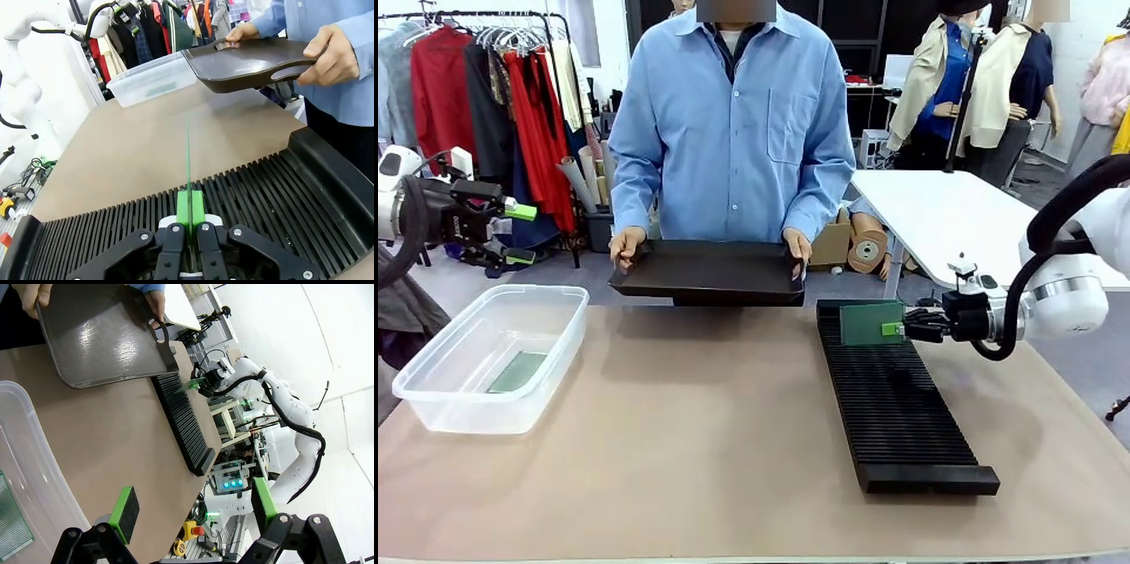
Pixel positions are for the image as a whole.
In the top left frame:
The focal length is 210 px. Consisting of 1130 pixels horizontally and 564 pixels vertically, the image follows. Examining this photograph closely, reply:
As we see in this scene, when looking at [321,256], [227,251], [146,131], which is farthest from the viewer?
[146,131]

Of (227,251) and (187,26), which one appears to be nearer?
(227,251)

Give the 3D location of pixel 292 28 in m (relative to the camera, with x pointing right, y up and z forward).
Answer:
(0.248, 0.276, 0.401)

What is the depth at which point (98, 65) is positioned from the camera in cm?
181.5

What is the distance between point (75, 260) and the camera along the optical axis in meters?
0.209

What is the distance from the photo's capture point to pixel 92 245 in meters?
0.226

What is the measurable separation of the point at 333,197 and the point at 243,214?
0.102 meters

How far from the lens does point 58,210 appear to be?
33.0 centimetres

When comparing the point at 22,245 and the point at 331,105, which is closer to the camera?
the point at 22,245

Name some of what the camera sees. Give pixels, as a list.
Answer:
- PCB [188,158]

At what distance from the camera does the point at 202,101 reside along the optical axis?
0.552 meters

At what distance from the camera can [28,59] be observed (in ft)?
4.739

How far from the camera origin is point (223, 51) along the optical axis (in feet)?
1.805

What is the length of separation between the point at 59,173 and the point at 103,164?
153mm

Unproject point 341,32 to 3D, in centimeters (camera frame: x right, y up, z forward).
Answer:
(22.6, 16.6, 21.7)

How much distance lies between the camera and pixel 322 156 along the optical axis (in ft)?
0.682

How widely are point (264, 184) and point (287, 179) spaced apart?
2.9 centimetres

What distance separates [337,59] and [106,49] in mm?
1815
